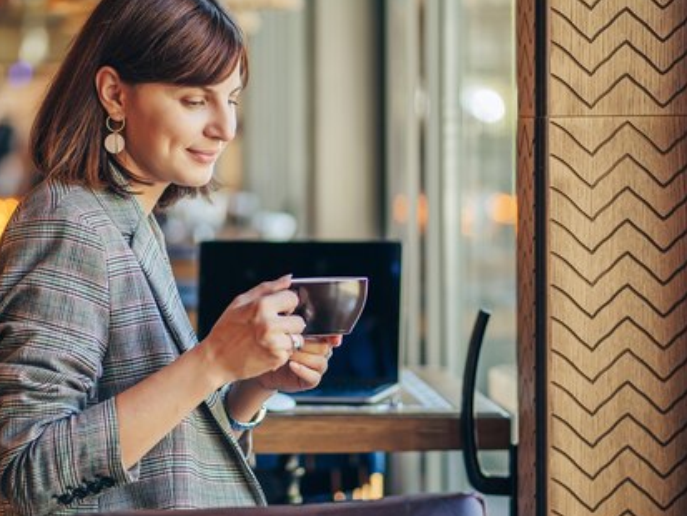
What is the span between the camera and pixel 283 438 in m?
2.97

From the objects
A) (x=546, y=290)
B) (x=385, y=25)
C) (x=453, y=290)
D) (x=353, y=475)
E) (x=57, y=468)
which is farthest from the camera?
(x=385, y=25)

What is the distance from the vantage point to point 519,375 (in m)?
2.78

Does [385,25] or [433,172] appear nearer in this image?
[433,172]

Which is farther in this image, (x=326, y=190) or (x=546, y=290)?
(x=326, y=190)

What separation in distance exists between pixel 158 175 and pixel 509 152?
1608mm

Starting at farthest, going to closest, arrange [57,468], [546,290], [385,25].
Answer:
1. [385,25]
2. [546,290]
3. [57,468]

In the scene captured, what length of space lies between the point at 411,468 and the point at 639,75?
8.34 ft

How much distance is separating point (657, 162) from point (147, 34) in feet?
2.85

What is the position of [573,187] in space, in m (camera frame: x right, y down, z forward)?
(0.35, -0.11, 2.57)

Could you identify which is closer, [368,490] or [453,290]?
[368,490]

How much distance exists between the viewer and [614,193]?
2.57 metres

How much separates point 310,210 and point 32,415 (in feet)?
13.9

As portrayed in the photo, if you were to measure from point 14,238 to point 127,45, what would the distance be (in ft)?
0.93

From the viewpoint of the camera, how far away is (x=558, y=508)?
260cm

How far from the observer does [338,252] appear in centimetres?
301

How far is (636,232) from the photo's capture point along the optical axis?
2.58 m

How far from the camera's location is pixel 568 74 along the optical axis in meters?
2.56

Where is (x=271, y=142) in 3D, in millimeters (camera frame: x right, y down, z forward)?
(-428, -692, 10067)

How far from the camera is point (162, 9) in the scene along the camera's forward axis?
209cm

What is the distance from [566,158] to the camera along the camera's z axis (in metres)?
2.56

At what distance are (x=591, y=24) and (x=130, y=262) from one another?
0.87 metres

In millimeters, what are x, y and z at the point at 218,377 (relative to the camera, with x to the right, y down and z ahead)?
(-143, 136, 1920)
